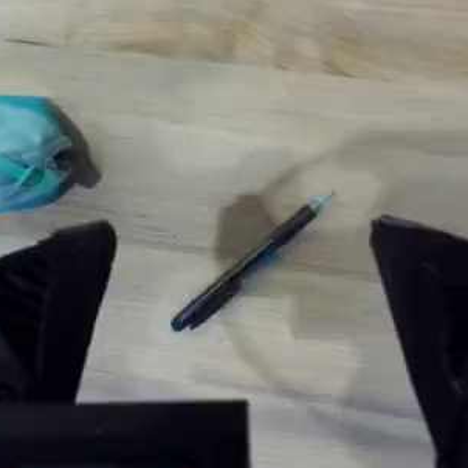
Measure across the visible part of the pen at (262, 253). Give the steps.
True size ≈ 14.6 cm
Edge pixels: (176, 330), (334, 191)
Size in pixels = √((334 − 176)² + (330 − 191)²) = 210 px
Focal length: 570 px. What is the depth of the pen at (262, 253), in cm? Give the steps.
Distance from the camera = focal length × true size ÷ size in pixels = 570 × 14.6 ÷ 210 = 39.6 cm
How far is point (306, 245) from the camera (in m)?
0.393
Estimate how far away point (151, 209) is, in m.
0.405
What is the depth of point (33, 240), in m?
0.416
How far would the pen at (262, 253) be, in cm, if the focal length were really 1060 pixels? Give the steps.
Distance from the camera = focal length × true size ÷ size in pixels = 1060 × 14.6 ÷ 210 = 73.7 cm
